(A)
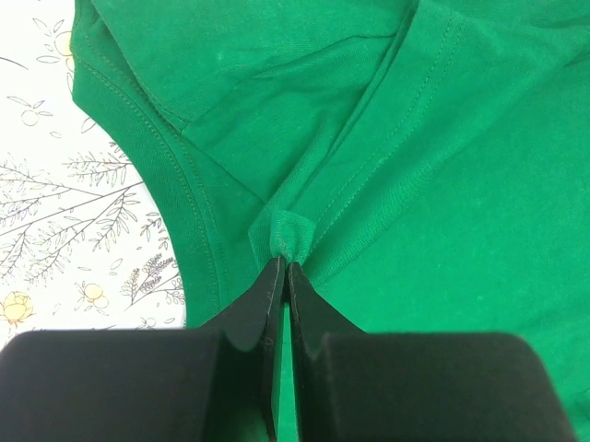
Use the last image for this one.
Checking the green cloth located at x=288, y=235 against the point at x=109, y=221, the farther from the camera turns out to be the point at x=109, y=221.
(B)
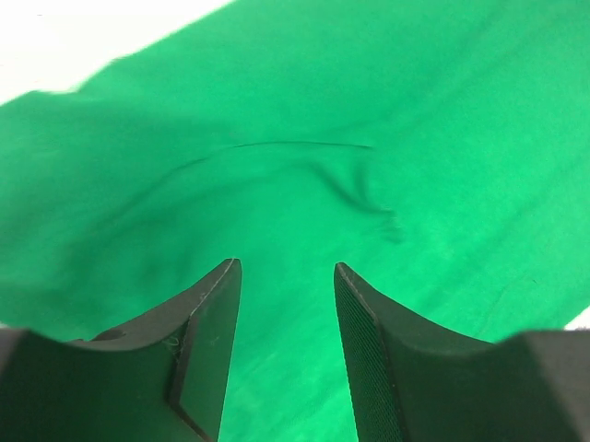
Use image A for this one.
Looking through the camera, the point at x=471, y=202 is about 0.203 meters away.
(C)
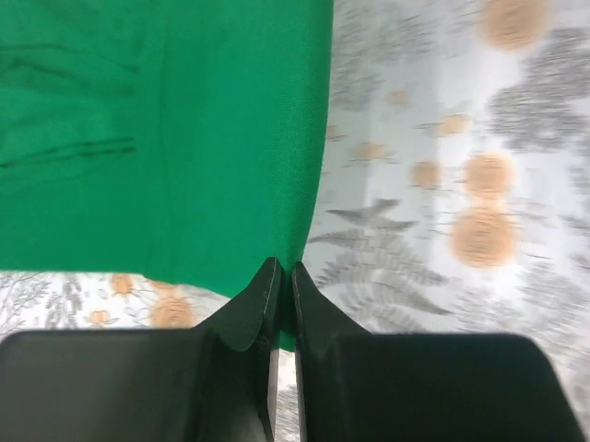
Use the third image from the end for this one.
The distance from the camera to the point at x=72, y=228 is 0.196 meters.
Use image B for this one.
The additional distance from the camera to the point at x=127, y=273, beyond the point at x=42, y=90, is 0.031 meters.
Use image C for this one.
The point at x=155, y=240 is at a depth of 0.284 meters.
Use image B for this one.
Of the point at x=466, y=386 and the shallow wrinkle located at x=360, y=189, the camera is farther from the shallow wrinkle located at x=360, y=189.
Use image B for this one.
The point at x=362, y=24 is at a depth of 0.211 meters.
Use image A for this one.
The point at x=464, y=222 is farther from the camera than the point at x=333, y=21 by 0.036 meters.
